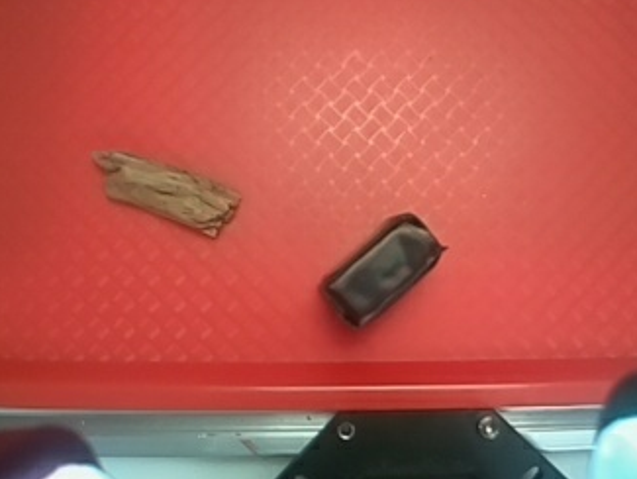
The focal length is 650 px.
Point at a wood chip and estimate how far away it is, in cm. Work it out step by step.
Position in the image: (177, 195)
Opposite edges: (96, 164), (231, 216)
Size in the image = sqrt((231 - 96)**2 + (216 - 164)**2) = 145 px
Real size ~ 6.4 cm
Depth = focal length * real size / size in the image = 650 * 6.4 / 145 = 28.7 cm
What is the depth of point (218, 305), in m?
0.277
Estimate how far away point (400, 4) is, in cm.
28.6
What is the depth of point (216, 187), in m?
0.275
